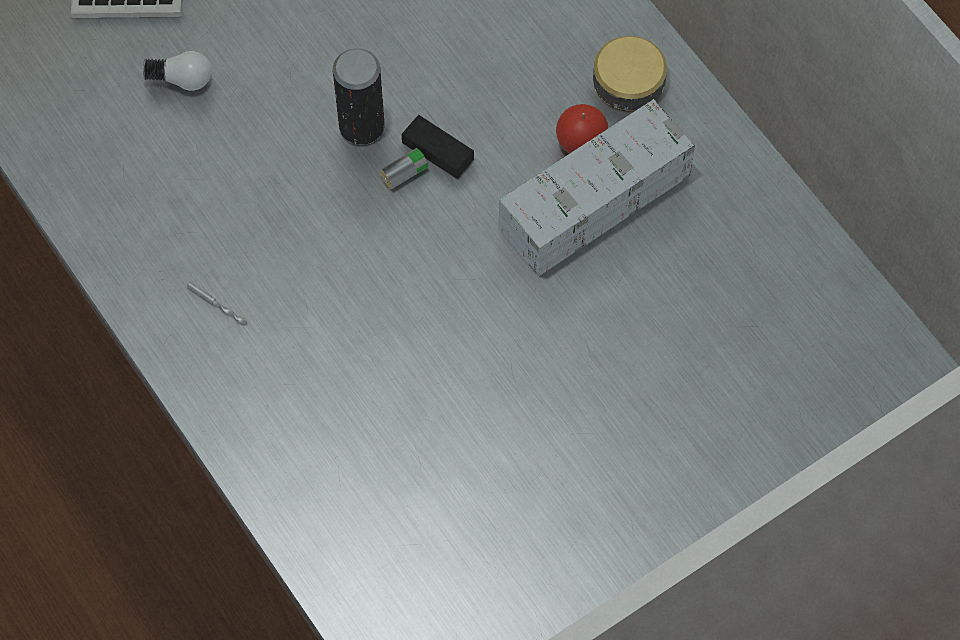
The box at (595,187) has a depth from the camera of 2.68 meters.
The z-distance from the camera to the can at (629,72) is 2.79 meters.
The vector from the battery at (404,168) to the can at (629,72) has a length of 0.29 meters.
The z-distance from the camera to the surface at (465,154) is 2.76 meters.
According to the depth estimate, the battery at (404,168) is 2.75 meters from the camera.
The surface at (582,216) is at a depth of 2.67 meters.
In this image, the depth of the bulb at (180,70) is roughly 2.79 meters.
